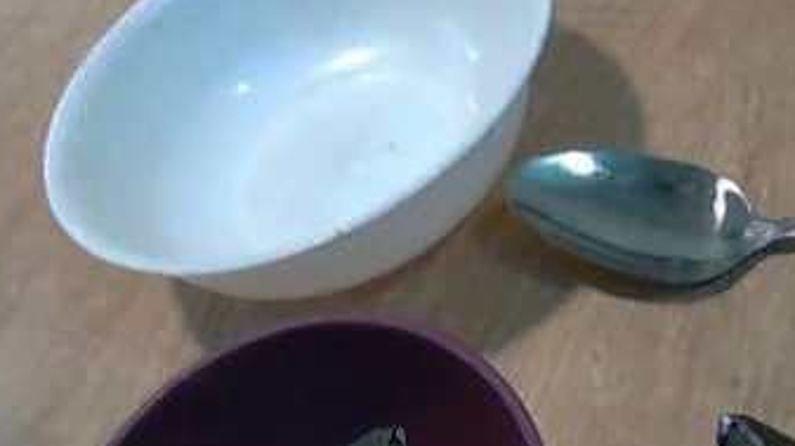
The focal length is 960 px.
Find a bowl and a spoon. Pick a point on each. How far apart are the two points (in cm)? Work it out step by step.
Bowl: pixel (305, 105), depth ≈ 32.1 cm
Spoon: pixel (649, 218), depth ≈ 24.7 cm
Offset across the image ≈ 11.2 cm
Depth offset = 32.1 - 24.7 = 7.4 cm
Straight-line distance = sqrt(offset across the image^2 + depth offset^2) = sqrt(11.2^2 + 7.4^2) = 13.4 cm
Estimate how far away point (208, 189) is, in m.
0.305
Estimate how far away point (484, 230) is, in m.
0.271
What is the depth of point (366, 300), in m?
0.269
